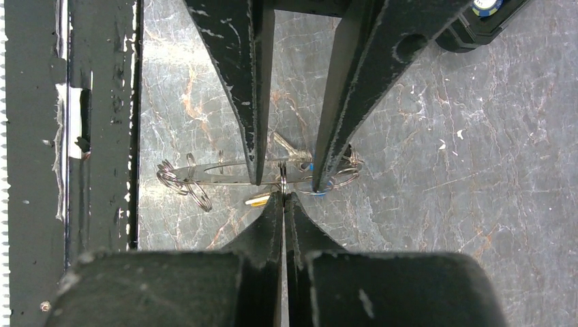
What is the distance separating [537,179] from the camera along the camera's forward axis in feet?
1.157

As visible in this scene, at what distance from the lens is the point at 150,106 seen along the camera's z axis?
11.68 inches

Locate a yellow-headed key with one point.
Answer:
[257, 200]

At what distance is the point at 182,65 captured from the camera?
0.296m

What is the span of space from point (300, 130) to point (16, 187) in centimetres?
28.7

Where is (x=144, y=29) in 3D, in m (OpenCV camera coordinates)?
(-0.141, -0.133, 0.289)

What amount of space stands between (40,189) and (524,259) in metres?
0.551

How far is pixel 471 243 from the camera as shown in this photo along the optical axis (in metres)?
0.351

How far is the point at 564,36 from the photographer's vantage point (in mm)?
338

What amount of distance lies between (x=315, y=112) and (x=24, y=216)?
0.311 m

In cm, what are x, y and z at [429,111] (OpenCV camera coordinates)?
(15.9, -6.0, 32.9)

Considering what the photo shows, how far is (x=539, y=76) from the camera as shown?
13.36 inches

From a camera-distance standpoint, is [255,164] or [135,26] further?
[135,26]

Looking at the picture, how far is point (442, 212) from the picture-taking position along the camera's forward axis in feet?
1.126

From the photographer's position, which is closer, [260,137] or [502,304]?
[260,137]

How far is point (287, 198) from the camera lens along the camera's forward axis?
0.443 ft

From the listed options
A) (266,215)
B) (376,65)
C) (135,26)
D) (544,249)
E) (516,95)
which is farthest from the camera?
(544,249)

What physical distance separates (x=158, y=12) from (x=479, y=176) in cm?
39.3
